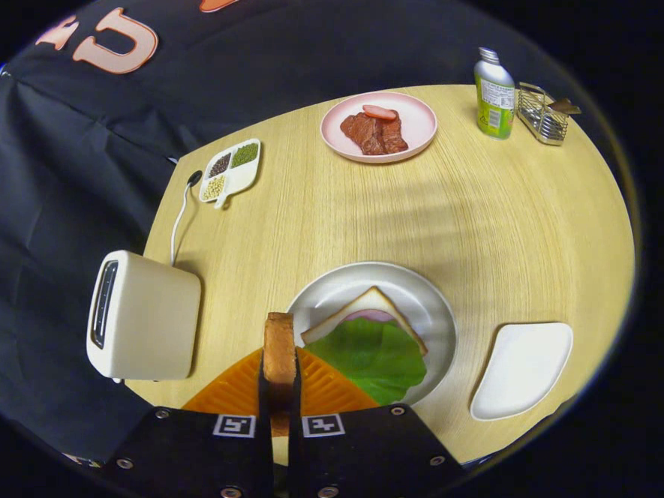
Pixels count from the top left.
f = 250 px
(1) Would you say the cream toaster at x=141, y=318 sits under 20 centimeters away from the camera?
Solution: No
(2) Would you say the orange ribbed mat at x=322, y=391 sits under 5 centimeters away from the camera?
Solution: No
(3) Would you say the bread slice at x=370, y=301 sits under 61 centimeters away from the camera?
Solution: Yes
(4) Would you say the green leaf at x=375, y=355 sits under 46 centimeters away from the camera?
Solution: Yes
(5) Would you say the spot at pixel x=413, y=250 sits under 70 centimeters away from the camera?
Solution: Yes
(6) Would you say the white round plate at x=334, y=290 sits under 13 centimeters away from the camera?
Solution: No
